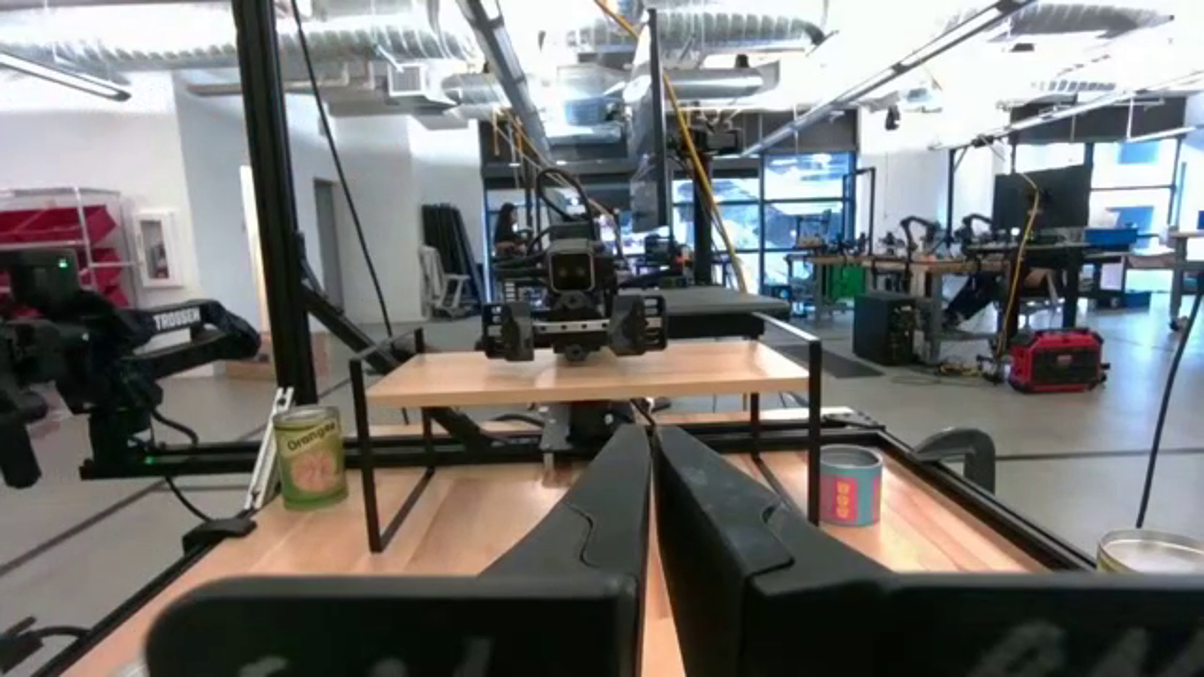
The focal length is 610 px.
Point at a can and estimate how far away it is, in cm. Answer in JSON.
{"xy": [307, 425], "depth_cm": 64.2}
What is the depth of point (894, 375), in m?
4.653
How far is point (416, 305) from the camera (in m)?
5.702
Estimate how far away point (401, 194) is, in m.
5.560
